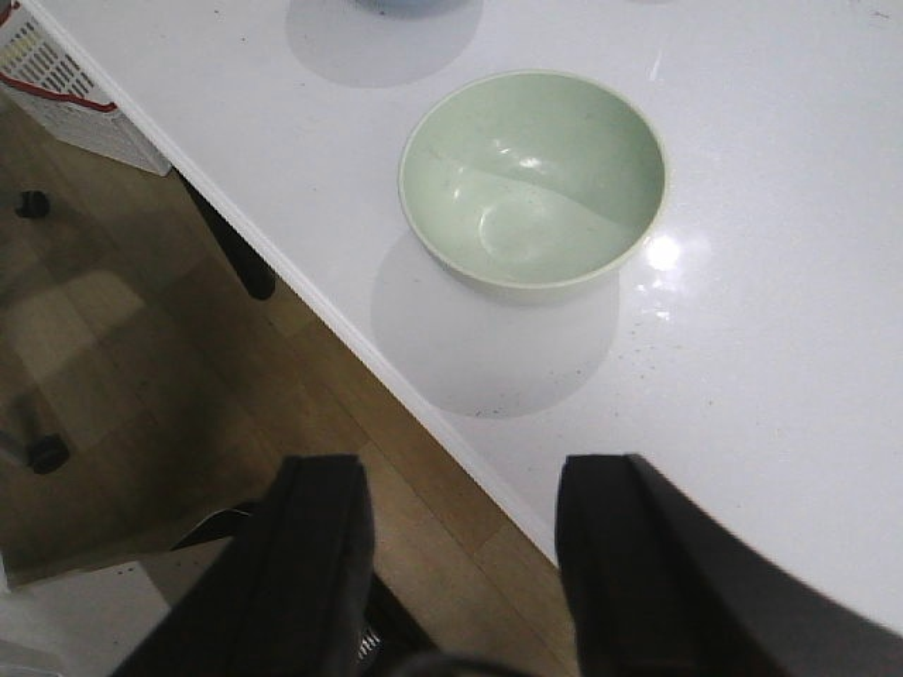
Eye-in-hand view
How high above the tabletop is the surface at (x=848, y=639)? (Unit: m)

0.267

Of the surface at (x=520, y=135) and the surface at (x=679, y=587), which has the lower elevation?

surface at (x=520, y=135)

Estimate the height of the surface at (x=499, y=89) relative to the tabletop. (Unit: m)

0.058

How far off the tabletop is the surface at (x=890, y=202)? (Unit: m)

0.000

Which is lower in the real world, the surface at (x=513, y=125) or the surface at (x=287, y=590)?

surface at (x=513, y=125)

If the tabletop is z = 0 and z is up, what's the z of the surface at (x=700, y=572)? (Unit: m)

0.258

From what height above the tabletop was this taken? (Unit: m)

0.343

